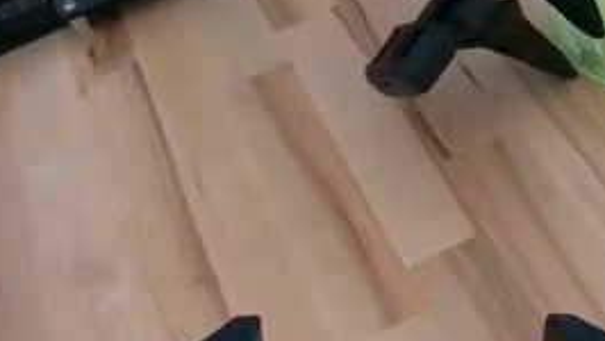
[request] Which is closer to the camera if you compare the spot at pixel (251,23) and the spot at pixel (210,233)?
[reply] The spot at pixel (210,233)
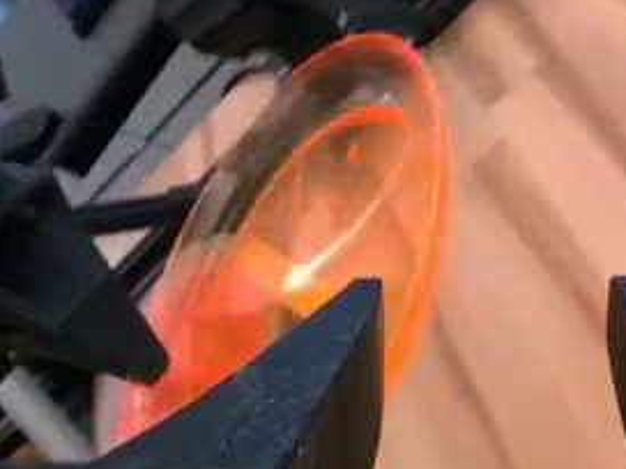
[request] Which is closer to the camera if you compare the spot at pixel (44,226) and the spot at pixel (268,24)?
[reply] The spot at pixel (44,226)
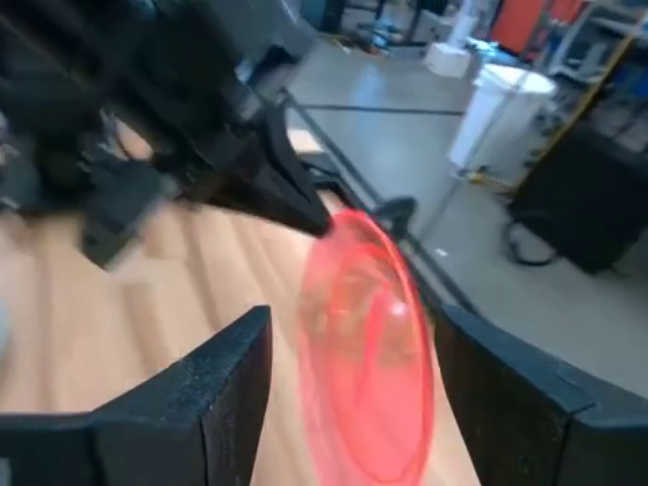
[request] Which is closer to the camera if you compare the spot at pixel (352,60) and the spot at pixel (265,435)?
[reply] The spot at pixel (265,435)
